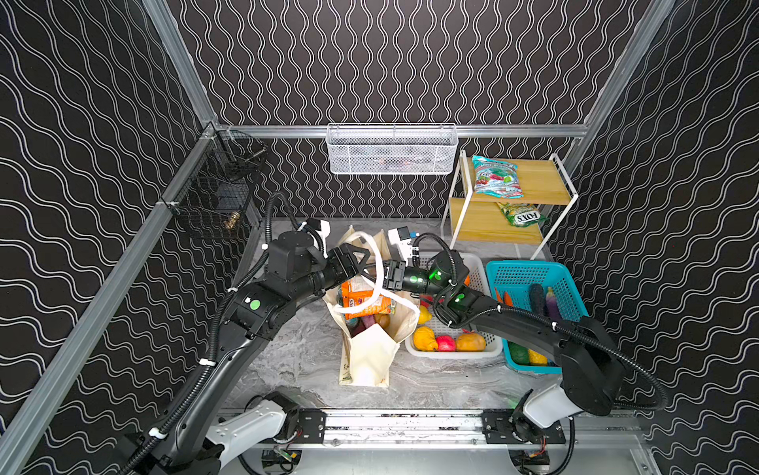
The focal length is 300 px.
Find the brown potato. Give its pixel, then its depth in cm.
(384, 319), 85.6 cm
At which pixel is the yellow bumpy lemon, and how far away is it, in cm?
(424, 339), 84.5 cm
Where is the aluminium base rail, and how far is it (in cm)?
(414, 428), 77.1 cm
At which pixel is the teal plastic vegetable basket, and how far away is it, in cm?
(509, 282), 101.1 cm
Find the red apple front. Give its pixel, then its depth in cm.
(445, 343), 83.2 cm
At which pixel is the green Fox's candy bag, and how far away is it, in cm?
(521, 215), 97.8 cm
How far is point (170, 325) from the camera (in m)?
0.761
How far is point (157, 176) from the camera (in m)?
0.722
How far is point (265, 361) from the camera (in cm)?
86.9
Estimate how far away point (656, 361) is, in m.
0.705
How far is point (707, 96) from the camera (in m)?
0.597
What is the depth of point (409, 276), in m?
0.637
